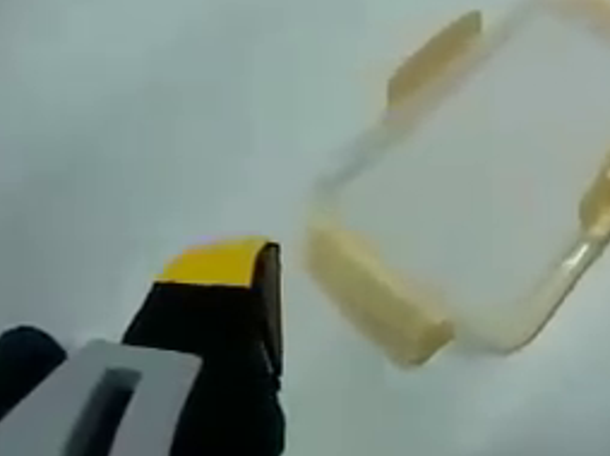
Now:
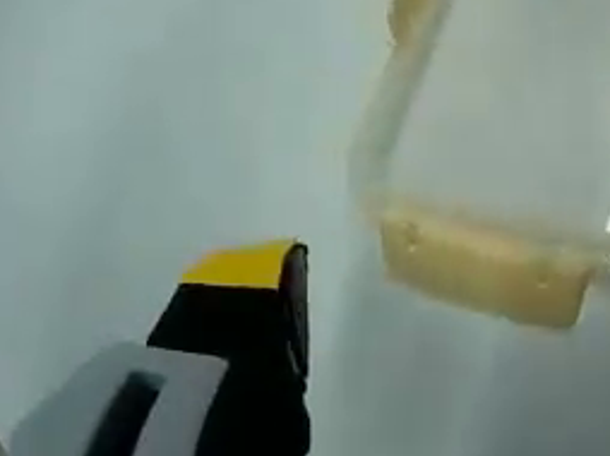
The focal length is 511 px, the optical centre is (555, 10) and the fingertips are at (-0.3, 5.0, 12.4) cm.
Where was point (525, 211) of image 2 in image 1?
[426, 271]
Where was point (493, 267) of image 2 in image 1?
[382, 295]
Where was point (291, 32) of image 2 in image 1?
[315, 65]
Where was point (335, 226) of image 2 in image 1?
[290, 229]
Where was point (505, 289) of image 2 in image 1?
[382, 314]
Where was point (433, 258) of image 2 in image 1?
[340, 269]
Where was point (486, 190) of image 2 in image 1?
[404, 242]
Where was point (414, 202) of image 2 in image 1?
[343, 227]
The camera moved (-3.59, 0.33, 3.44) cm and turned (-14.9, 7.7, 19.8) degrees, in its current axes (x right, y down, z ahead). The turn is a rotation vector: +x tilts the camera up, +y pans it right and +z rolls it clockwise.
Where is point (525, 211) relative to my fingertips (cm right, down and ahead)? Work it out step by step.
In image 1: (426, 271)
Lens distortion: large, but it has little effect on this depth
With the camera's turn undone = (426, 271) rotated by (14.9, -7.7, -19.8) degrees = (437, 164)
Parallax in x = 437 − 525 = -88 px
Pixels from centre = 437 − 555 = -118 px
Depth = (focal length × move right − pixels from centre × move ahead) / parallax = (511 × (-3.59) − (-118) × 3.44) / (-88) = (-1834.49 − (-405.92)) / (-88) = -1428.57 / (-88) = 16.2 cm
Right of the camera ≈ -1.0 cm
Down from the camera ≈ 6.7 cm
From the fingertips = (right, down, depth) − fingertips = (-1.0, 6.7, 16.2) − (-0.3, 5.0, 12.4) = (-0.7, 1.7, 3.8) cm
Between the fingers? no
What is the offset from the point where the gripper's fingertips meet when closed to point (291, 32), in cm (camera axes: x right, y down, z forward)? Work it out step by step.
In image 1: (315, 65)
Lens distortion: too large to triangulate
Depth ≈ 20.6 cm
Right of the camera ≈ -11.8 cm
Down from the camera ≈ 1.0 cm
From the fingertips = (right, down, depth) − fingertips = (-11.8, 1.0, 20.6) − (-0.3, 5.0, 12.4) = (-11.5, -4.0, 8.2) cm
Between the fingers? no
